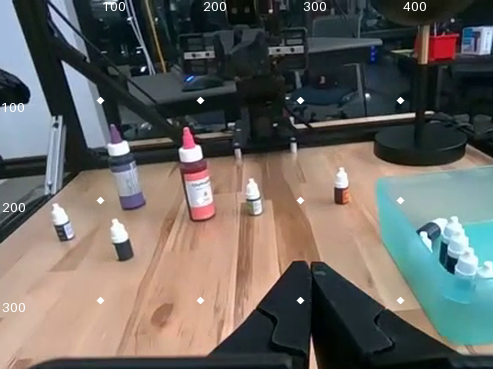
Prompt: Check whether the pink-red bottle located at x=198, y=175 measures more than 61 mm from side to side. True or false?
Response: False.

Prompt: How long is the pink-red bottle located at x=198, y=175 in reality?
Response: 123 mm.

